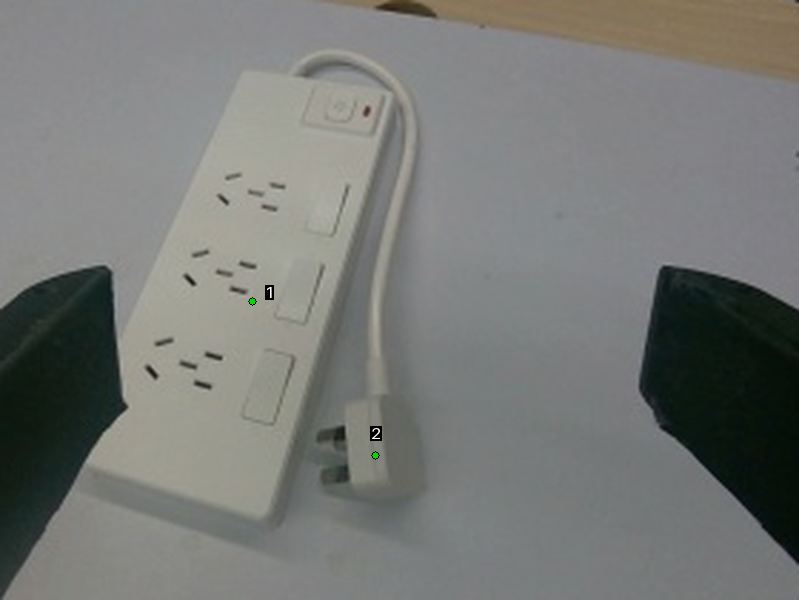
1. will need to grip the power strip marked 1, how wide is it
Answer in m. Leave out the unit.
0.08
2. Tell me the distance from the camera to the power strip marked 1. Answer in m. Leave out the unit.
0.27
